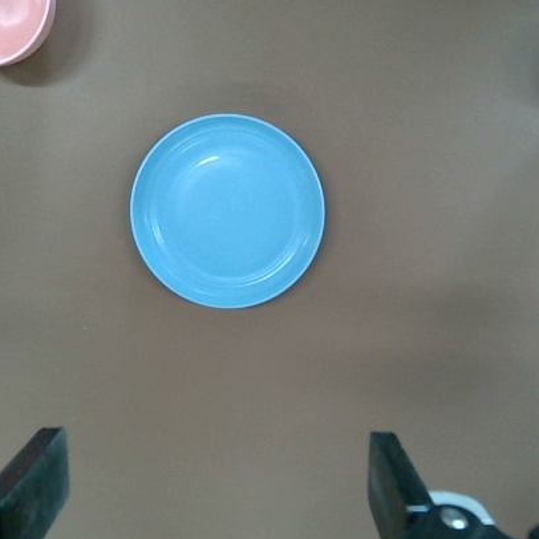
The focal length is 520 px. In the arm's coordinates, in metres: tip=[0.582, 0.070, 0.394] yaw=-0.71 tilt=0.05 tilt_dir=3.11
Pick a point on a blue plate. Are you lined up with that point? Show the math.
Blue plate: at (227, 211)
Spot straight below the gripper: (257, 258)
Offset right in the picture ≈ -0.030 m
Offset up in the picture ≈ 0.051 m
Picture right, in the arm's axes = (cos(yaw), sin(yaw)) = (cos(-0.71), sin(-0.71)) = (0.758, -0.652)
Picture up, in the arm's axes = (-sin(yaw), cos(yaw)) = (0.652, 0.758)
Move = offset right · picture right + offset up · picture up = -0.030 · (0.758, -0.652) + 0.051 · (0.652, 0.758) = (0.011, 0.058) m
Target = tip + move = (0.582, 0.070) + (0.011, 0.058) = (0.593, 0.128) m
Distance to move = √(0.011² + 0.058²) = 0.059 m
Lined up (within 0.02 m)? 0.059 ≥ 0.02, so no
